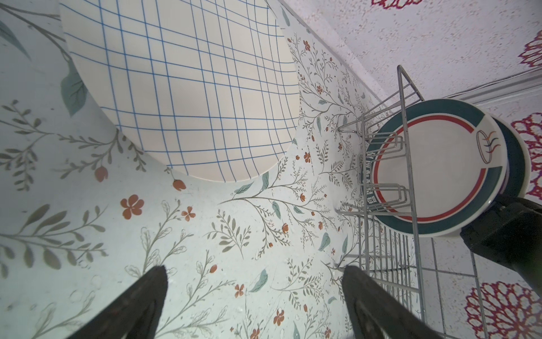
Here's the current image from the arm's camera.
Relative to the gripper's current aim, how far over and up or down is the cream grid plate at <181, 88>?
Correction is 72 mm to the left and 70 mm up.
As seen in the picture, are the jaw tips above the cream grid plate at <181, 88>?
No.
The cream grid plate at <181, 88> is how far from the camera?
Maybe 180 mm.
